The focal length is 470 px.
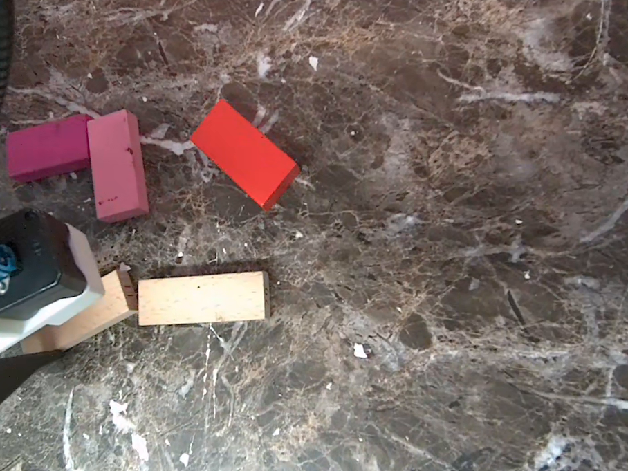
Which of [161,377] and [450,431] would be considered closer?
[450,431]

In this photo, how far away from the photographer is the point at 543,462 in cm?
23.9

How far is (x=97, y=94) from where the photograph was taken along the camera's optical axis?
0.975 feet

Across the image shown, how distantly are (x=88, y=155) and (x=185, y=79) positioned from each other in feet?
0.25

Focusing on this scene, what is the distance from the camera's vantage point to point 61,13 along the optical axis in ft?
1.01

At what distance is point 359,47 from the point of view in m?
0.28

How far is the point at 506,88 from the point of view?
0.27 meters

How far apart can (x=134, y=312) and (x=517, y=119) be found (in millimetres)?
236

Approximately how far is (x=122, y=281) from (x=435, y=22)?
0.23m

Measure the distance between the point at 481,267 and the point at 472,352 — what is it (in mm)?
41

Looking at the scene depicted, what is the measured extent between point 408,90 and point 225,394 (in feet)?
0.63

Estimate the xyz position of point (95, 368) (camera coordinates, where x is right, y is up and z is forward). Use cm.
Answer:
(-13.6, -7.7, 27.2)

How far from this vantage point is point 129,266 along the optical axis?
27.8 cm

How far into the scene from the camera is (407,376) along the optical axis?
25.1 centimetres

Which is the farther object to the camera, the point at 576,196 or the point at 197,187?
the point at 197,187

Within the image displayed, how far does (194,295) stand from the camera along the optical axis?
0.26 meters

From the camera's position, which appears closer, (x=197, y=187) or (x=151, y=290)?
(x=151, y=290)

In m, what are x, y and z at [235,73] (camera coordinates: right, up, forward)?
(-0.050, 0.093, 0.286)

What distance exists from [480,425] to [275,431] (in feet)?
0.34

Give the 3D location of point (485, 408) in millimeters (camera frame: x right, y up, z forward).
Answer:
(83, -81, 245)

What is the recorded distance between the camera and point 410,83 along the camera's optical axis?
272mm
